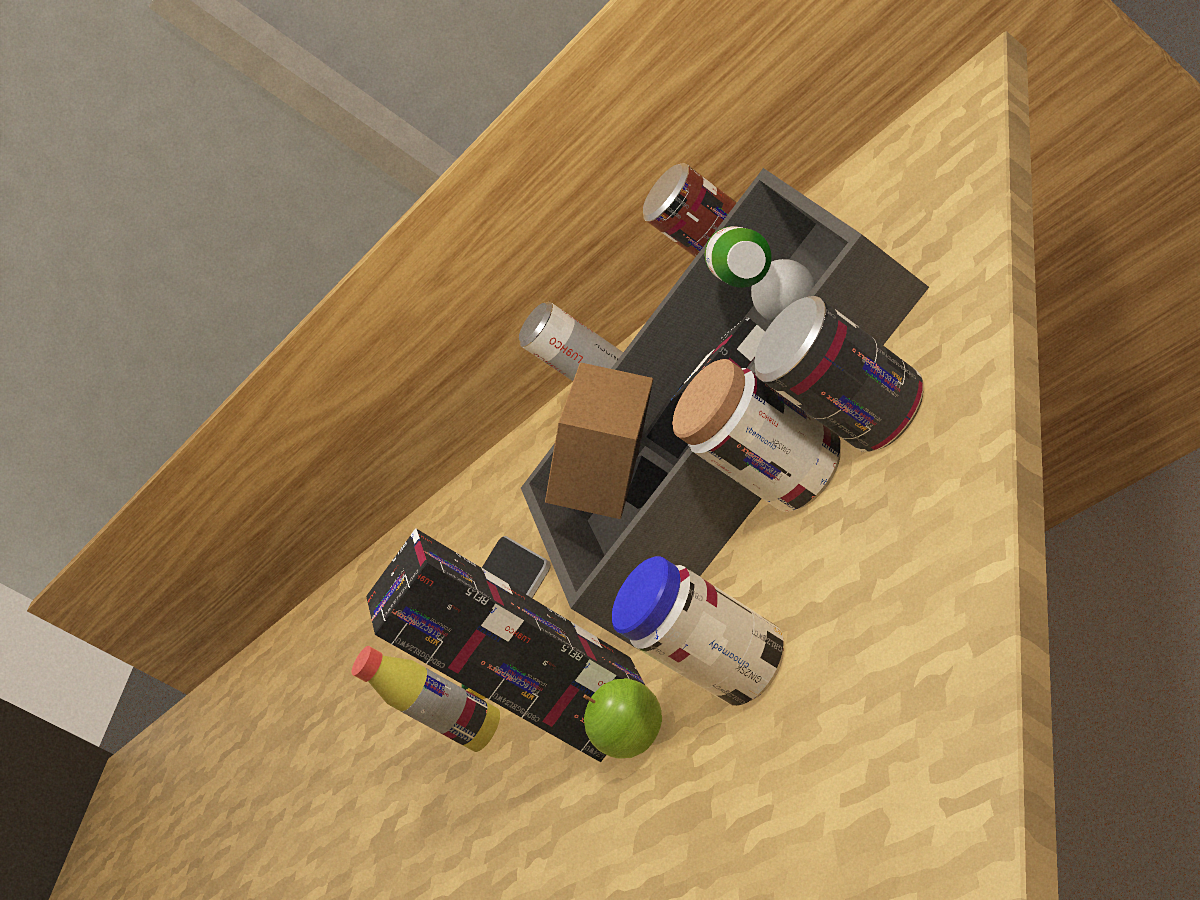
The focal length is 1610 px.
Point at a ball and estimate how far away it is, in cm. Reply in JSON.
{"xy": [781, 287], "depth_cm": 138.9}
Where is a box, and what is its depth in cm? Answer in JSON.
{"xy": [493, 638], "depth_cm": 124.0}
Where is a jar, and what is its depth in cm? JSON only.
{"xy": [698, 631], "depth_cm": 112.5}
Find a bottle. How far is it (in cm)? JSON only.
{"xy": [429, 698], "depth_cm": 146.2}
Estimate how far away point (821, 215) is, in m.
1.33
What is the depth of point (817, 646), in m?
1.14
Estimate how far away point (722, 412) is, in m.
1.20
